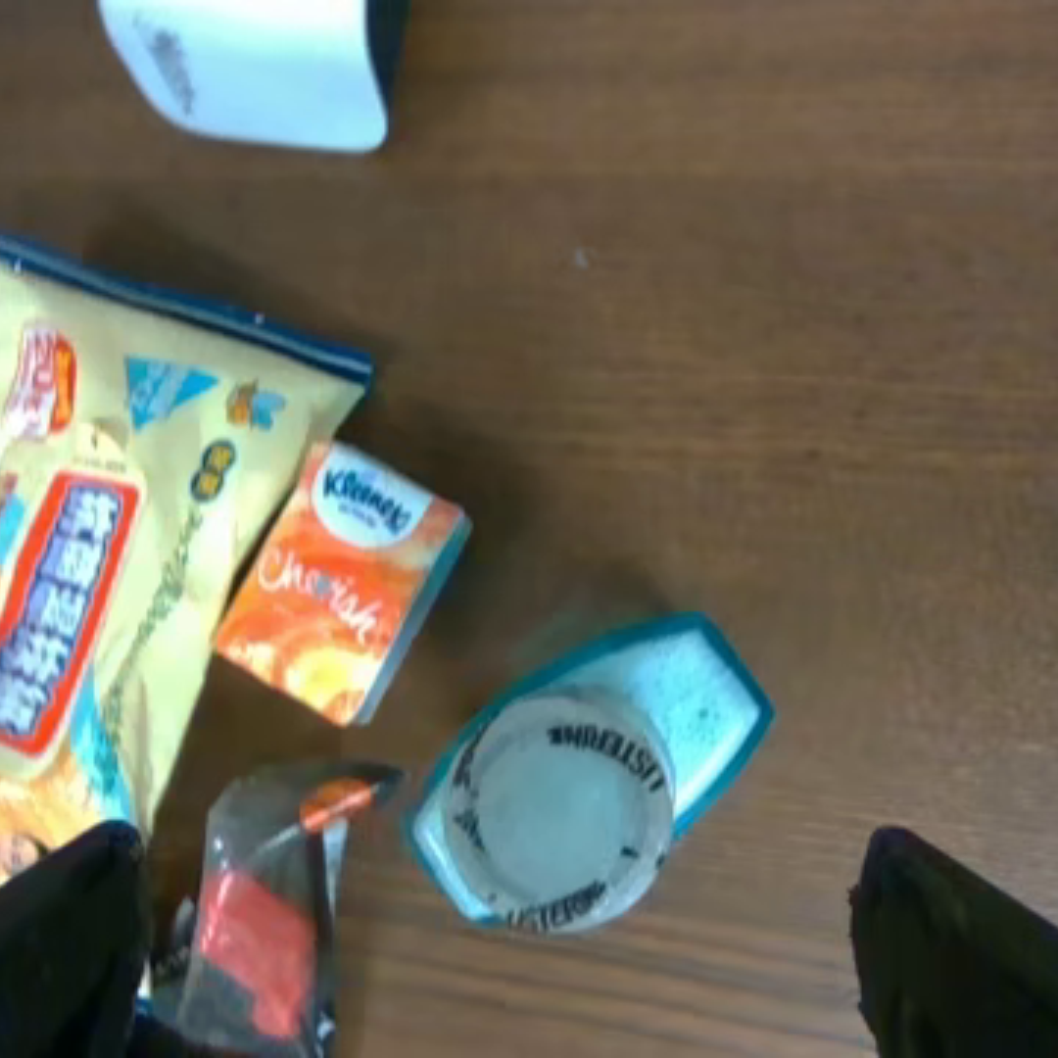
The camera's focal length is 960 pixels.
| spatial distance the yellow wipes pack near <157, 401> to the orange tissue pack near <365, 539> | 8 centimeters |
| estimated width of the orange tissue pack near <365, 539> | 5 centimeters |
